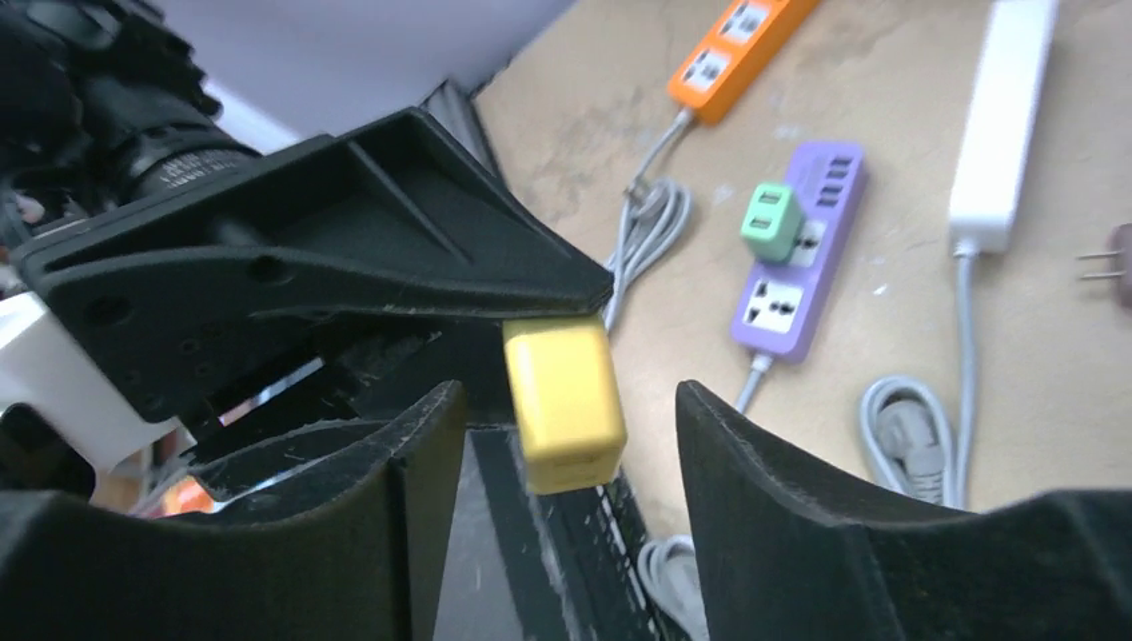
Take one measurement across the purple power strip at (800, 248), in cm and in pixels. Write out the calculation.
Physical span: about 15.9 cm
Edges: (764, 352), (838, 143)
Span in pixels = sqrt((838 - 764)^2 + (352 - 143)^2) = 222 px
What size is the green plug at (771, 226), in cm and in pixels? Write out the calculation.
Physical span: about 5.0 cm
Edges: (760, 259), (785, 185)
Span in pixels = sqrt((785 - 760)^2 + (259 - 185)^2) = 78 px
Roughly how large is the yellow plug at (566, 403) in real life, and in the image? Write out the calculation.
Physical span: about 4.5 cm
Edges: (552, 318), (581, 488)
Span in pixels = sqrt((581 - 552)^2 + (488 - 318)^2) = 172 px
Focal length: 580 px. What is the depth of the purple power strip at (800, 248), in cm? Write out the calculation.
Depth = focal length * physical span / span in pixels = 580 * 15.9 / 222 = 41.5 cm
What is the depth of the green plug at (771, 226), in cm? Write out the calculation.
Depth = focal length * physical span / span in pixels = 580 * 5.0 / 78 = 37.2 cm
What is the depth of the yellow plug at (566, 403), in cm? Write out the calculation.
Depth = focal length * physical span / span in pixels = 580 * 4.5 / 172 = 15.2 cm
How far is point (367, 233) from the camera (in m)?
0.153
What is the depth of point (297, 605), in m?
0.061
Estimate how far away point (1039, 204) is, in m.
0.359
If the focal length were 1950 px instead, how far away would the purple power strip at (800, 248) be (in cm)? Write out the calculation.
Depth = focal length * physical span / span in pixels = 1950 * 15.9 / 222 = 139.7 cm
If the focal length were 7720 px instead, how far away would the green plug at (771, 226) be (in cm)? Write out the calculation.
Depth = focal length * physical span / span in pixels = 7720 * 5.0 / 78 = 494.9 cm
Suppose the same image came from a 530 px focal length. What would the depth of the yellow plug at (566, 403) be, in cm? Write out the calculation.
Depth = focal length * physical span / span in pixels = 530 * 4.5 / 172 = 13.9 cm
